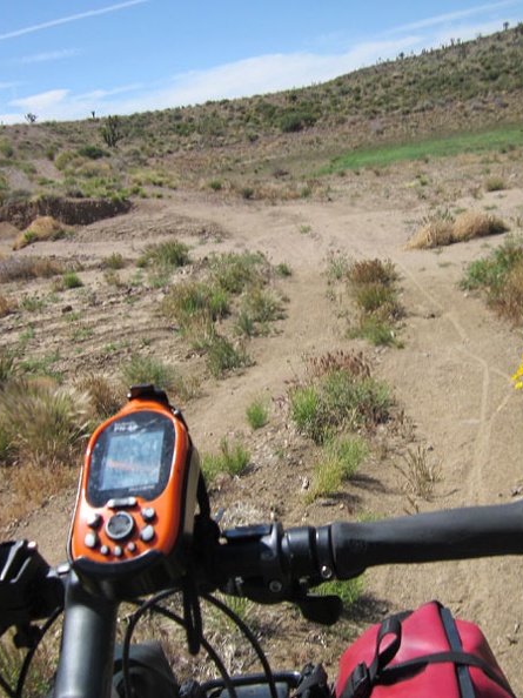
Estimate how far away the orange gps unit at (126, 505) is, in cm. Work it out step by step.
Endpoints: (157, 387), (119, 598)
True size ≈ 31.0 cm
Apparent size = √((157 − 119)² + (598 − 387)²) = 214 px
Focal length ≈ 660 px
Distance from the camera = focal length × true size ÷ apparent size = 660 × 31.0 ÷ 214 = 95.6 cm
